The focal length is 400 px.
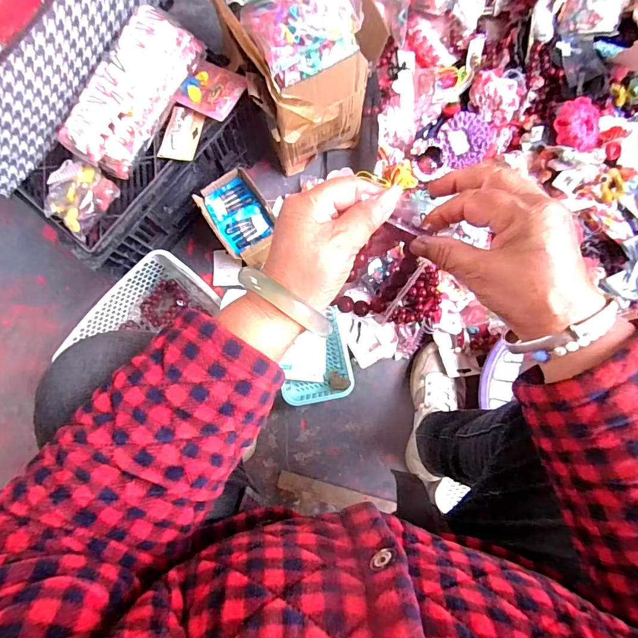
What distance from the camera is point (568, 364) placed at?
0.24 m

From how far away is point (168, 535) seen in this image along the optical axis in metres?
0.25

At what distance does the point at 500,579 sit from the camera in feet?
0.77

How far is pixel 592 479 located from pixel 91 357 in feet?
1.16

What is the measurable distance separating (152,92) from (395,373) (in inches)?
23.83

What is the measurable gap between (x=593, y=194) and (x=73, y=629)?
925 mm

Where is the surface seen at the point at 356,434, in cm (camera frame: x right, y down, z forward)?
(6.7, 22.0, 75.0)

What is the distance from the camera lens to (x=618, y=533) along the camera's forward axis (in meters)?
0.24

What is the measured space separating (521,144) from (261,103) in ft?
1.69

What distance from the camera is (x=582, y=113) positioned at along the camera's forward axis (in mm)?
725

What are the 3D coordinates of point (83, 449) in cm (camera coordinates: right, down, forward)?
(-14.5, 8.0, 23.2)

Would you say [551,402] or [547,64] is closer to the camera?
[551,402]

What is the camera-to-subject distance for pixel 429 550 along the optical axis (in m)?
0.25

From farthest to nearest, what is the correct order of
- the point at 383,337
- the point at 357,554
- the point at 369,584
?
1. the point at 383,337
2. the point at 357,554
3. the point at 369,584

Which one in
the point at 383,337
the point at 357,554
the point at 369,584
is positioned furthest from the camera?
the point at 383,337

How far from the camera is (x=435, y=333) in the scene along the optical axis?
727 millimetres

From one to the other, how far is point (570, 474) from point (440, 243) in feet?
0.54

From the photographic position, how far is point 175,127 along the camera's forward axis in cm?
61.0

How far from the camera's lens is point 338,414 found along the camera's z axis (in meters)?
0.75

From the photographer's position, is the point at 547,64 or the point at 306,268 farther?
the point at 547,64

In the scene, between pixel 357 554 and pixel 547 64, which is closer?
pixel 357 554

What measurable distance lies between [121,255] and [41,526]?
0.50 meters

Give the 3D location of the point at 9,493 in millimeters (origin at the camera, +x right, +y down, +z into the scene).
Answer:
(-189, 106, 226)
